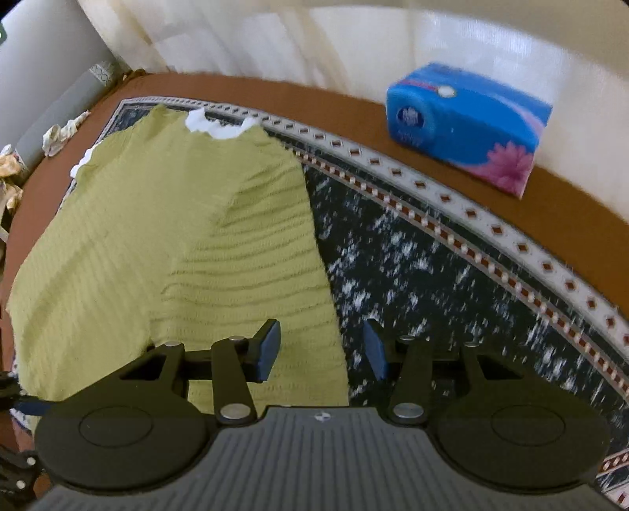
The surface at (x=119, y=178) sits 0.364m from the camera.
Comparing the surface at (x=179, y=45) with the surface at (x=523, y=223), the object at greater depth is the surface at (x=179, y=45).
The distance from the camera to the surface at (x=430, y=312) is 0.168m.
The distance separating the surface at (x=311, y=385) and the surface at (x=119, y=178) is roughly 0.411m.
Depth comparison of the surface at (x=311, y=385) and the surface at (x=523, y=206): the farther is the surface at (x=523, y=206).
